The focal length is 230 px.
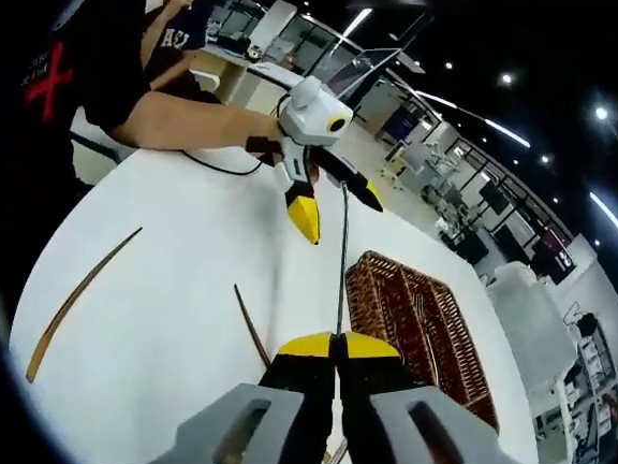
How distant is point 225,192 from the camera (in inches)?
12.77

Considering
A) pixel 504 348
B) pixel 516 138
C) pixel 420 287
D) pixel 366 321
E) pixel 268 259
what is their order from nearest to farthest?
1. pixel 366 321
2. pixel 268 259
3. pixel 420 287
4. pixel 504 348
5. pixel 516 138

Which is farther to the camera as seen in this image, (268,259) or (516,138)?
(516,138)

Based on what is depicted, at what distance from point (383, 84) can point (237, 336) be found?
6263 millimetres

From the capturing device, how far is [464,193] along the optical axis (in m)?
4.598

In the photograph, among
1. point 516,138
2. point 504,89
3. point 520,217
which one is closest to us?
point 504,89

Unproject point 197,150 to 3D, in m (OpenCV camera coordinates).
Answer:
(-0.202, -0.142, 0.355)

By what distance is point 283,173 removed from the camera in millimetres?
240

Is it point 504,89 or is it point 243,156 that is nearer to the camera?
point 243,156

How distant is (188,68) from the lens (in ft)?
2.029

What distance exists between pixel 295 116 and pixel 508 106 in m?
4.510

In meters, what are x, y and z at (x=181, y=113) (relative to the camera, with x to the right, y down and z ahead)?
(-0.202, -0.179, 0.276)

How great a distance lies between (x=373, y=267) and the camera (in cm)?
35.3

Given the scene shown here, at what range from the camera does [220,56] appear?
1297mm

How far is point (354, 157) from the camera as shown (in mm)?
3817

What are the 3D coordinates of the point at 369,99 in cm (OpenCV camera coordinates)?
(146.8, -341.6, 497.5)

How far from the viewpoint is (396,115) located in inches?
195.14

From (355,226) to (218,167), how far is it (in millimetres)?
295

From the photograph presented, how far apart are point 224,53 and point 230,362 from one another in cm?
197.6

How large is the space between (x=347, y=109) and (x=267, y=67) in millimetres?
475

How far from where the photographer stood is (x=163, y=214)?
236 mm

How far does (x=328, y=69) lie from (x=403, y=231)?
19.381ft

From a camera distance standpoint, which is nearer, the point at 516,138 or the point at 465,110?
the point at 516,138
